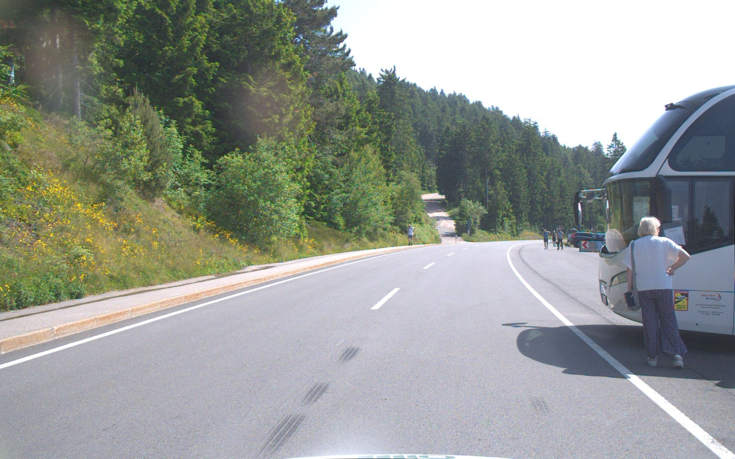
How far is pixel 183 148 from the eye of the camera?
85.1 ft

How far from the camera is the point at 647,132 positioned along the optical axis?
353 inches

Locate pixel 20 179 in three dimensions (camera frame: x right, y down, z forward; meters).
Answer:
(-9.10, -1.15, 15.95)

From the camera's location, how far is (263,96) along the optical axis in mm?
33033

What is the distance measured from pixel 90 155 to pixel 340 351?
1768 centimetres

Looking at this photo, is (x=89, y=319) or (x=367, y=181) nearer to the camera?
(x=89, y=319)

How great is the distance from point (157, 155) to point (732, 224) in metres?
19.9

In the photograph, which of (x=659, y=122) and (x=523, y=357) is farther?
(x=659, y=122)

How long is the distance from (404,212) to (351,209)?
18.5 m

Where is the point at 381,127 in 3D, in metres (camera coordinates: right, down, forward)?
(0.89, -10.02, 66.15)

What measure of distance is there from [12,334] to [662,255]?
319 inches

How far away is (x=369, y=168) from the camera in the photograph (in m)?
47.7

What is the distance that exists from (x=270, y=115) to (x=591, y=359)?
2791 cm

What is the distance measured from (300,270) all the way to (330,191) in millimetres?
23894

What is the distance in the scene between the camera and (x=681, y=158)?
7972 millimetres

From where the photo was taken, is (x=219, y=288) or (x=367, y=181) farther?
(x=367, y=181)

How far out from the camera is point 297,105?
137 ft

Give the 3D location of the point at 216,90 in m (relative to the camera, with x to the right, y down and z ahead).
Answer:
(-9.15, -7.50, 36.04)

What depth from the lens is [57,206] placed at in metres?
16.0

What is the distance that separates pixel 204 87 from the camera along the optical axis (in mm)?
32572

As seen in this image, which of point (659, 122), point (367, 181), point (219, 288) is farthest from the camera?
point (367, 181)

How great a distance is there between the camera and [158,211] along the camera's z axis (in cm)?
2181

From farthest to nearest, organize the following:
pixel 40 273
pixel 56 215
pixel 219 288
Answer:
pixel 56 215
pixel 219 288
pixel 40 273
